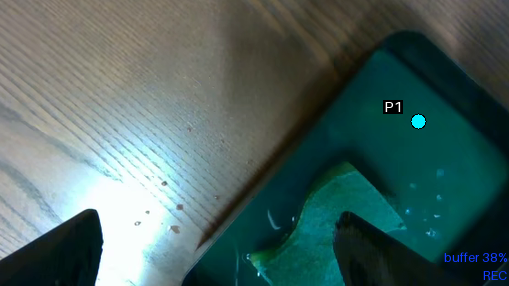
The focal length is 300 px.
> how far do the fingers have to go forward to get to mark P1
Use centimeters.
16.1 cm more.
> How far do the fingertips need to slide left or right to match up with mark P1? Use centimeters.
17.4 cm to the right.
